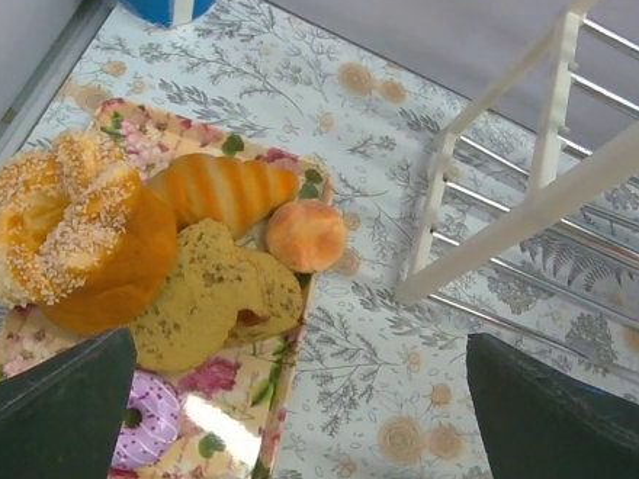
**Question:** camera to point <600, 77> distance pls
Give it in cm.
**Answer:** roughly 55 centimetres

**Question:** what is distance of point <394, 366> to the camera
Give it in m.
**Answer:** roughly 0.48 metres

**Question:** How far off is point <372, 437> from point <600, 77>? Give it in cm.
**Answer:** roughly 40 centimetres

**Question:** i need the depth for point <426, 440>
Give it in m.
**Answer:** roughly 0.47 metres

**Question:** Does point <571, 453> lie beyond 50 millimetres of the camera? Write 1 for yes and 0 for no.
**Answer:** 1

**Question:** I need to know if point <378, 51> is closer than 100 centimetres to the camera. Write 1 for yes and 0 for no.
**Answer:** 1

